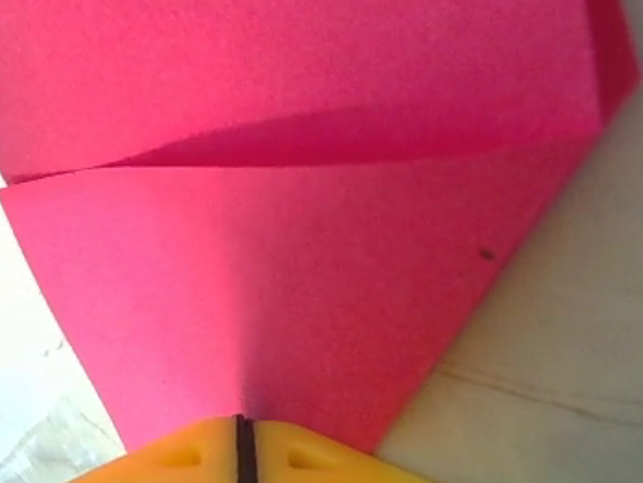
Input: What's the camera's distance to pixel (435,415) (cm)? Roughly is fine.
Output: 7
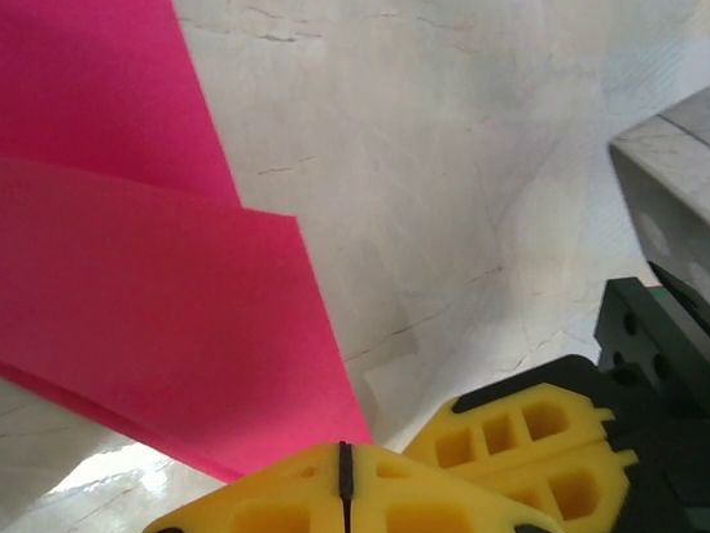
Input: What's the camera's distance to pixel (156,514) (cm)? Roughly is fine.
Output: 10
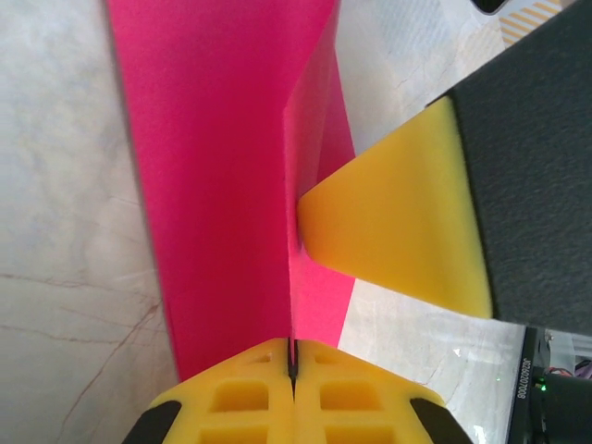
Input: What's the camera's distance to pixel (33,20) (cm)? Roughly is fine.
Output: 7
